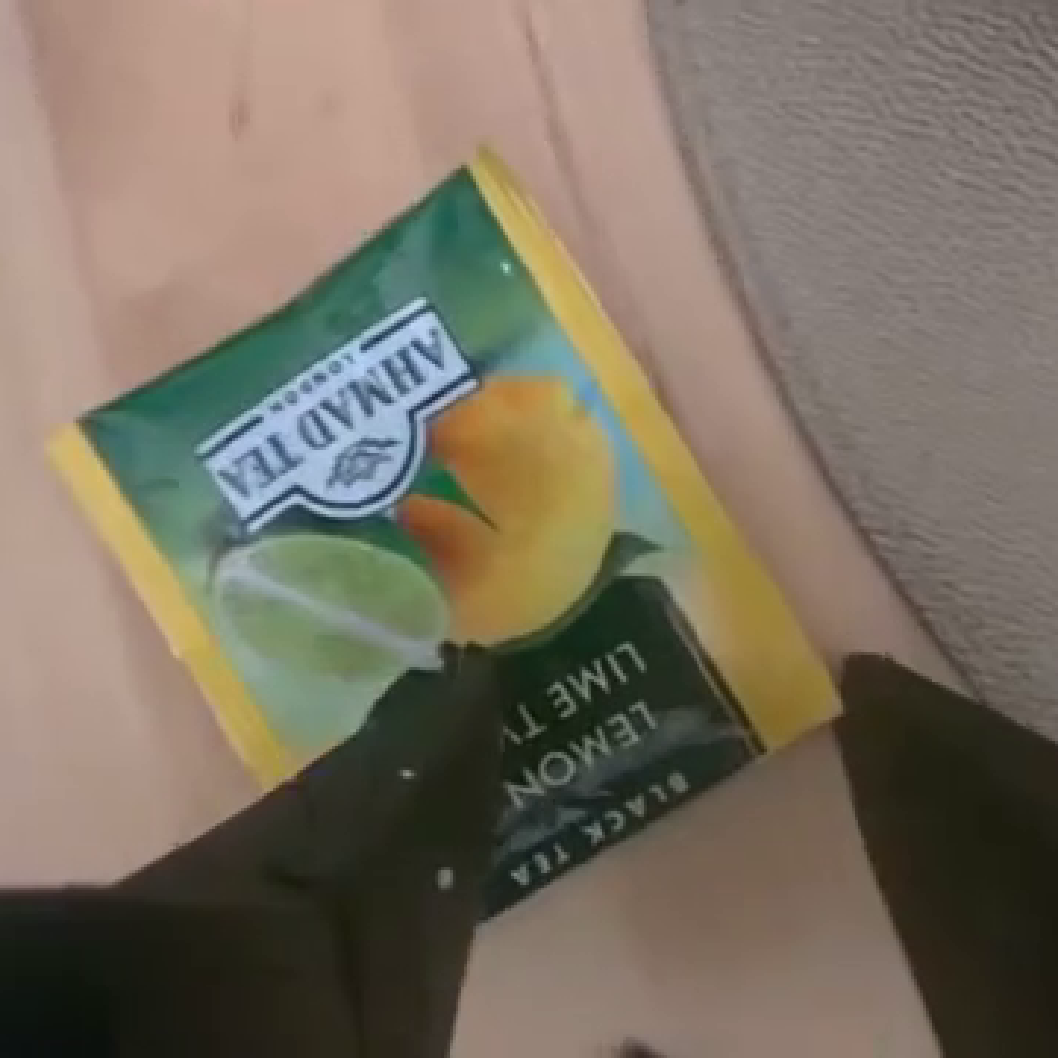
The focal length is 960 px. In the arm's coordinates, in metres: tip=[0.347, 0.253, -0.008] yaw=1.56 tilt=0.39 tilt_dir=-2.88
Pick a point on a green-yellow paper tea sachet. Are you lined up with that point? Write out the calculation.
Green-yellow paper tea sachet: pixel (398, 483)
Spot straight below the gripper: (687, 695)
Offset right in the picture ≈ -0.033 m
Offset up in the picture ≈ 0.025 m
Picture right, in the arm's axes = (cos(yaw), sin(yaw)) = (cos(1.56), sin(1.56)) = (0.011, 1.000)
Picture up, in the arm's axes = (-sin(yaw), cos(yaw)) = (-1.000, 0.011)
Move = offset right · picture right + offset up · picture up = -0.033 · (0.011, 1.000) + 0.025 · (-1.000, 0.011) = (-0.025, -0.033) m
New position = tip + move = (0.347, 0.253) + (-0.025, -0.033) = (0.322, 0.220) m
Distance to move = √((-0.025)² + (-0.033)²) = 0.041 m
Lined up (within 0.02 m)? 0.041 ≥ 0.02, so no
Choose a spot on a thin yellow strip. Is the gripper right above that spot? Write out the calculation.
Thin yellow strip: pixel (69, 451)
Spot straight below the gripper: (687, 695)
Offset right in the picture ≈ -0.074 m
Offset up in the picture ≈ 0.029 m
Picture right, in the arm's axes = (cos(yaw), sin(yaw)) = (cos(1.56), sin(1.56)) = (0.011, 1.000)
Picture up, in the arm's axes = (-sin(yaw), cos(yaw)) = (-1.000, 0.011)
Move = offset right · picture right + offset up · picture up = -0.074 · (0.011, 1.000) + 0.029 · (-1.000, 0.011) = (-0.030, -0.074) m
New position = tip + move = (0.347, 0.253) + (-0.030, -0.074) = (0.317, 0.179) m
Distance to move = √((-0.030)² + (-0.074)²) = 0.080 m
Lined up (within 0.02 m)? 0.080 ≥ 0.02, so no
